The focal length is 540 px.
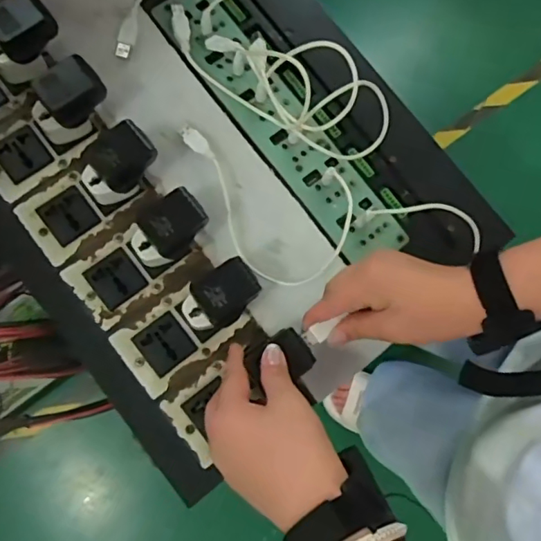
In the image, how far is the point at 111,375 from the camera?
17.58 inches

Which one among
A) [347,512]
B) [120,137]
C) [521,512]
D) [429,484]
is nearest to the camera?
[347,512]

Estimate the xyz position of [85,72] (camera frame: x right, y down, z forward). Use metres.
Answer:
(-0.151, -0.161, 0.437)

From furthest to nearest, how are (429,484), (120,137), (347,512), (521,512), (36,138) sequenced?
(429,484) → (36,138) → (120,137) → (521,512) → (347,512)

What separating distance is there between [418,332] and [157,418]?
0.737ft

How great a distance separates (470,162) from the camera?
1.305 metres

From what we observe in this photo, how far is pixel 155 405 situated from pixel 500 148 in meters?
1.177

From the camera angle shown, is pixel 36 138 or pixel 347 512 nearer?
pixel 347 512

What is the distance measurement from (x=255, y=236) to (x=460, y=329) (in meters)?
0.187

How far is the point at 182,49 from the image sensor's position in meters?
0.505

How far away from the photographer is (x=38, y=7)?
1.459 feet

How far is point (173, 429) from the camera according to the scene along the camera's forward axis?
1.464 ft

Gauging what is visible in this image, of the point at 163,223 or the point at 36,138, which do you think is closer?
the point at 163,223

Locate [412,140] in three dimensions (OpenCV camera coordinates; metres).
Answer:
(0.136, -0.125, 0.514)

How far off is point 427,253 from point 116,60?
0.335 meters

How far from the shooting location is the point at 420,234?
1.649 feet

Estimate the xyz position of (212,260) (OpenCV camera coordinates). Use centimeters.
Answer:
(-5.1, -0.9, 46.9)

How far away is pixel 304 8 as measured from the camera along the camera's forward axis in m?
0.528

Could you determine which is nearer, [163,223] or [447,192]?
[163,223]

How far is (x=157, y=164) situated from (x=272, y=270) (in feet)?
0.455

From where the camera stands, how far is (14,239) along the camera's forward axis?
0.471 m

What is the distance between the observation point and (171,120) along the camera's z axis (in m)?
0.483

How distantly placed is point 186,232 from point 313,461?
19.7 centimetres
